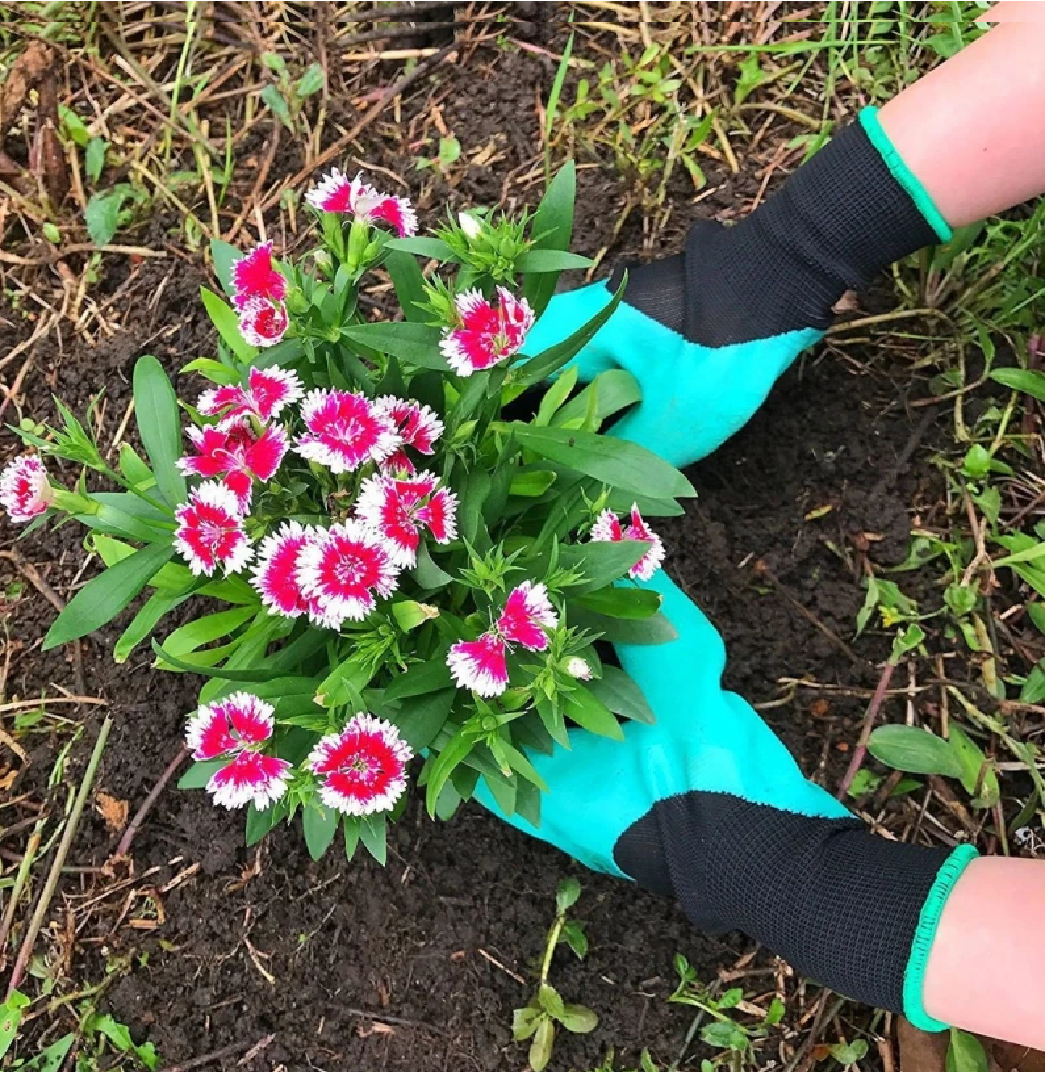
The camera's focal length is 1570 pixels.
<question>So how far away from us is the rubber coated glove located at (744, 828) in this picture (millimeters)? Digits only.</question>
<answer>683</answer>
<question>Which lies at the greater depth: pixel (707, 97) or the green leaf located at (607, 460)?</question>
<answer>pixel (707, 97)</answer>
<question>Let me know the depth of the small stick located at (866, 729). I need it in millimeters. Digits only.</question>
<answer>729</answer>
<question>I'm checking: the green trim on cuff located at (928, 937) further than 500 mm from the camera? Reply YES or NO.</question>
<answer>YES</answer>
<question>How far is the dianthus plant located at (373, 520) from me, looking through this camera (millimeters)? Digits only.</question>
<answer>547</answer>
